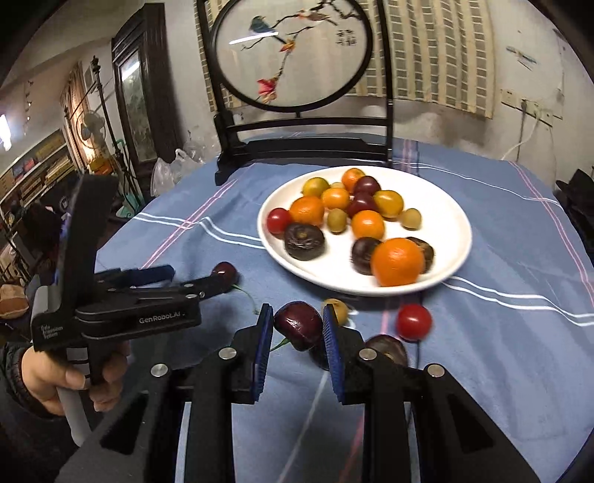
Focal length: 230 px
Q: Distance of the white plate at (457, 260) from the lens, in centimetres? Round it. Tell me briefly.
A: The white plate at (457, 260) lies at roughly 18 centimetres from the camera.
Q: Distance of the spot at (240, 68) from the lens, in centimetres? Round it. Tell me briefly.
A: The spot at (240, 68) lies at roughly 31 centimetres from the camera.
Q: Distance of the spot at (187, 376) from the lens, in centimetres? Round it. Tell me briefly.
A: The spot at (187, 376) lies at roughly 7 centimetres from the camera.
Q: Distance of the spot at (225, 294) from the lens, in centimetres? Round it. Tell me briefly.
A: The spot at (225, 294) lies at roughly 23 centimetres from the camera.
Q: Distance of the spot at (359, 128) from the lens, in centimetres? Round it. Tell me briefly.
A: The spot at (359, 128) lies at roughly 93 centimetres from the camera.
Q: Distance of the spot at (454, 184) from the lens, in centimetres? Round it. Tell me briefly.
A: The spot at (454, 184) lies at roughly 34 centimetres from the camera.
